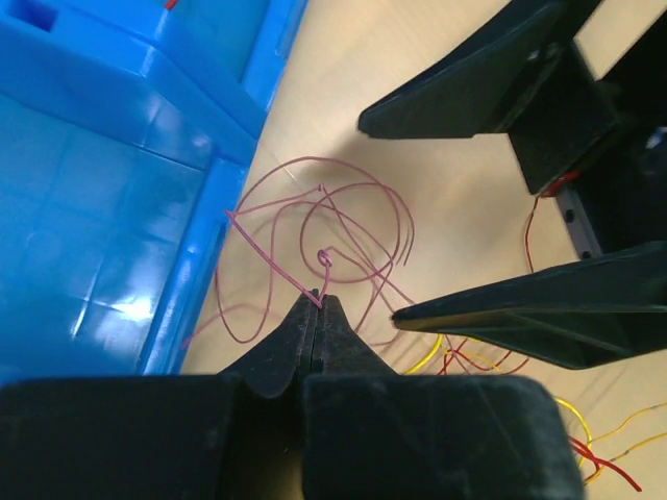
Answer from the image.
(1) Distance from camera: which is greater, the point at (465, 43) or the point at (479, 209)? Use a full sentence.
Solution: As for the point at (465, 43) and the point at (479, 209), the farther away is the point at (479, 209).
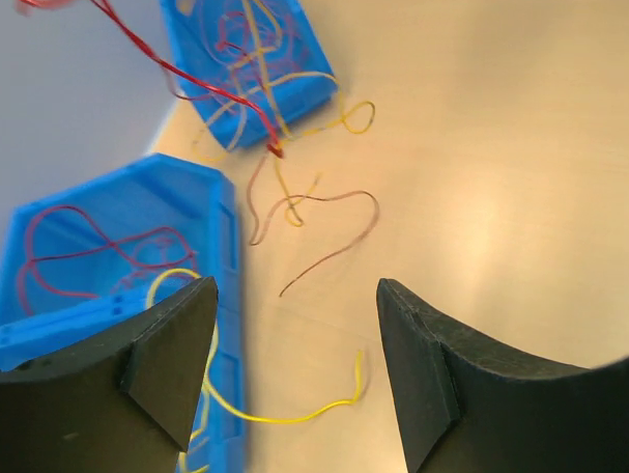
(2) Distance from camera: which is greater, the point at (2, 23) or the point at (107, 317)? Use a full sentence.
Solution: As for the point at (2, 23) and the point at (107, 317), the farther away is the point at (2, 23).
